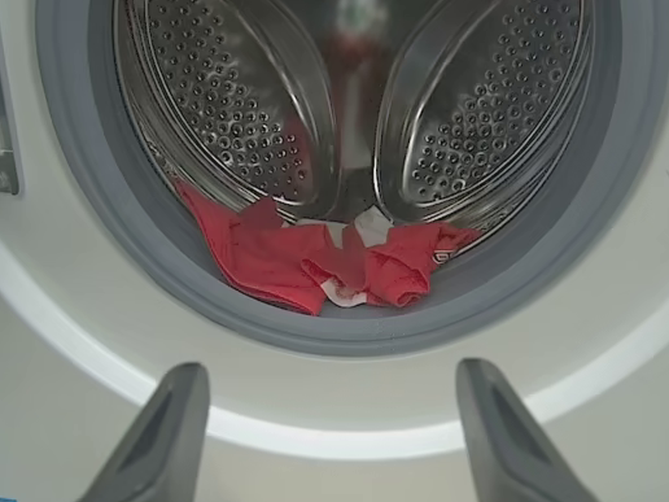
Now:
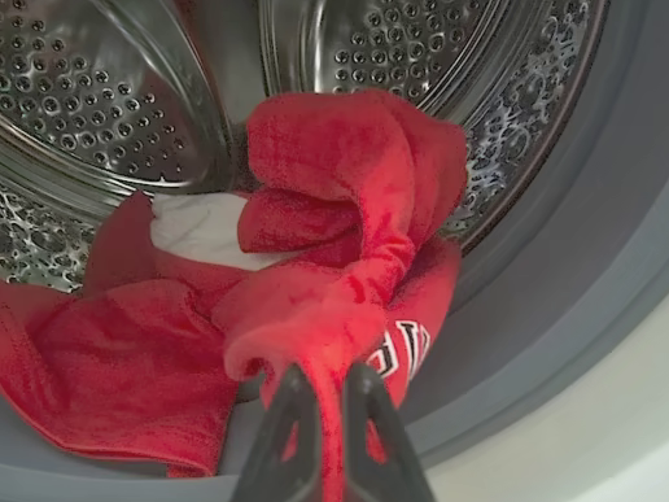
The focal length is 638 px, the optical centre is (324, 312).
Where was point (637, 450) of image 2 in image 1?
[562, 356]
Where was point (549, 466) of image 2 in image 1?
[511, 359]
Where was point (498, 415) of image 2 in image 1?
[487, 320]
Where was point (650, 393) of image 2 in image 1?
[573, 319]
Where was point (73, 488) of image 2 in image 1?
[238, 307]
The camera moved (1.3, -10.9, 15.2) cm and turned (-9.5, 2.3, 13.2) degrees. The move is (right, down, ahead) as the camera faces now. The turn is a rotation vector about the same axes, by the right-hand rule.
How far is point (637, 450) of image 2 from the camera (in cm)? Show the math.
Same point in image 1: (562, 356)
Lens distortion: small
Without the rotation = (562, 356) rotated by (9.5, -2.3, -13.2) degrees = (527, 199)
Disparity in y = 199 − 450 = -251 px
Pixels from centre = 199 − 312 = -113 px
Depth = (focal length × move down − pixels from centre × move ahead) ÷ disparity = (638 × (-10.9) − (-113) × 15.2) ÷ (-251) = (-6954.2 − (-1717.6)) ÷ (-251) = -5236.6 ÷ (-251) = 20.9 cm
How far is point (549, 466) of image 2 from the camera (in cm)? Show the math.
Same point in image 1: (511, 359)
Lens distortion: small
Without the rotation = (511, 359) rotated by (9.5, -2.3, -13.2) degrees = (478, 213)
Disparity in y = 213 − 466 = -253 px
Pixels from centre = 213 − 312 = -99 px
Depth = (focal length × move down − pixels from centre × move ahead) ÷ disparity = (638 × (-10.9) − (-99) × 15.2) ÷ (-253) = (-6954.2 − (-1504.8)) ÷ (-253) = -5449.4 ÷ (-253) = 21.5 cm
